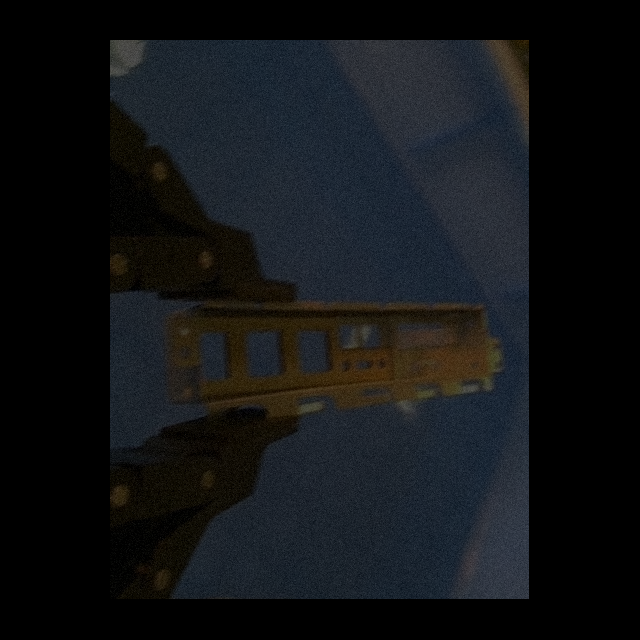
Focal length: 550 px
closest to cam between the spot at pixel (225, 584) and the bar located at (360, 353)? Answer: The bar located at (360, 353).
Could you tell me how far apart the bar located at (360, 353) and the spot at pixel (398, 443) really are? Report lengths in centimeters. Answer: 15.4 cm.
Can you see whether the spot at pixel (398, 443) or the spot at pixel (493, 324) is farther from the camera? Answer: The spot at pixel (493, 324).
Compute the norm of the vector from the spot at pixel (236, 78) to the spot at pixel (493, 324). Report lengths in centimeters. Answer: 24.9 cm.
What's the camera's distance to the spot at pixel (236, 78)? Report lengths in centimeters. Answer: 26.0 cm.
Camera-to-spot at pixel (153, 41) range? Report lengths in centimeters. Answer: 23.1 cm.
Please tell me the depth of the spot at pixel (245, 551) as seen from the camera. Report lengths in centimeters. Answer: 24.1 cm.
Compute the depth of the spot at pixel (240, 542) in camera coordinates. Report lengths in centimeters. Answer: 23.9 cm.
